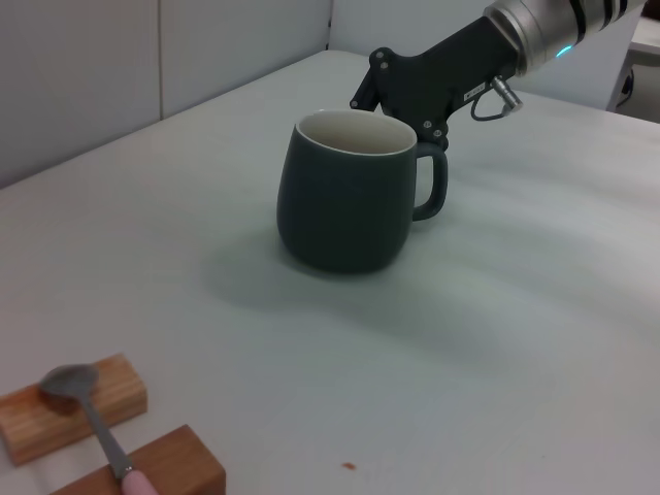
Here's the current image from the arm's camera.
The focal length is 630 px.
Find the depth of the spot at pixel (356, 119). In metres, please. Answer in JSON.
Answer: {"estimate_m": 0.412}
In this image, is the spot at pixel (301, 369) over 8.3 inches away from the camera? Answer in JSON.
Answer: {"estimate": true}
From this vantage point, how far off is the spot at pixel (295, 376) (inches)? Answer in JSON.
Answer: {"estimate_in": 12.7}
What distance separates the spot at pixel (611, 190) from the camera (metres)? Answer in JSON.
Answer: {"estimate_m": 0.577}
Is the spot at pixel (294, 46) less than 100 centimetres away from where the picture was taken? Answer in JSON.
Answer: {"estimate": true}
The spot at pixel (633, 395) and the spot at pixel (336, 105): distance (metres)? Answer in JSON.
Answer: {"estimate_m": 0.453}
